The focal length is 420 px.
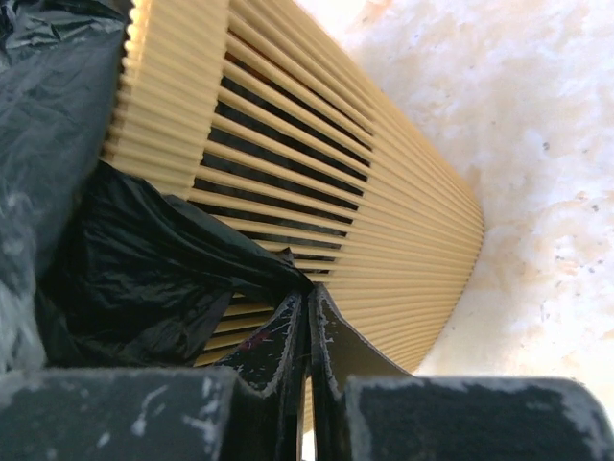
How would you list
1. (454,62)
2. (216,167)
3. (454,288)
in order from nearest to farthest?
(216,167) → (454,288) → (454,62)

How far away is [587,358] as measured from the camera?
10.54 inches

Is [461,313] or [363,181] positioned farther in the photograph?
[461,313]

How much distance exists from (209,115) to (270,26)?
0.037 m

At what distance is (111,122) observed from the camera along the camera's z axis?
0.337 ft

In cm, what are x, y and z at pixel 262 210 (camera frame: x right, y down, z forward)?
(-1.5, -0.7, 14.0)

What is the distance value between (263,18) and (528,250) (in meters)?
0.259

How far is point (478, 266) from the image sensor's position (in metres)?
0.320

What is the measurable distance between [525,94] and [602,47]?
5.6cm

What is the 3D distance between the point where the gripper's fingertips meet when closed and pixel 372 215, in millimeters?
63

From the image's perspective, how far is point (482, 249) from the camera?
1.048 feet

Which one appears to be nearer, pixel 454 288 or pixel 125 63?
pixel 125 63

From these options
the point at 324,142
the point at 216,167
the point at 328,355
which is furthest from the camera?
the point at 324,142

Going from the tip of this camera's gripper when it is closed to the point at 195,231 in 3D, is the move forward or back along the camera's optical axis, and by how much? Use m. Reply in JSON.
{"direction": "back", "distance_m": 0.038}

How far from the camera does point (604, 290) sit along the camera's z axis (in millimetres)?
267

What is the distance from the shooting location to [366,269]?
20.6cm

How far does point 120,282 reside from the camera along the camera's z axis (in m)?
0.104

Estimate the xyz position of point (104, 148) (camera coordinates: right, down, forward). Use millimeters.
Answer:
(-49, -20, 101)

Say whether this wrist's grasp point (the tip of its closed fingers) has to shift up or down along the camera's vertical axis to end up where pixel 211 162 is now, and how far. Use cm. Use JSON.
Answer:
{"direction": "up", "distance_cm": 4.2}

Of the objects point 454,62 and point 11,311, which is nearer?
point 11,311

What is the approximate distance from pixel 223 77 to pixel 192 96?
14 mm

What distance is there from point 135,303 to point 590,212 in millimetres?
296

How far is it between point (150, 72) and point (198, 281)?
56mm

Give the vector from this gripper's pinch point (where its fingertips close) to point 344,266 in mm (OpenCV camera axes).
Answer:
(17, -5, 42)

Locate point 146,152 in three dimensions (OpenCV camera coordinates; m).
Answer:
(-0.041, -0.020, 0.108)

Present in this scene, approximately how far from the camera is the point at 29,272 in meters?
0.088

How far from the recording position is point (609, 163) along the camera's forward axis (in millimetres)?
274
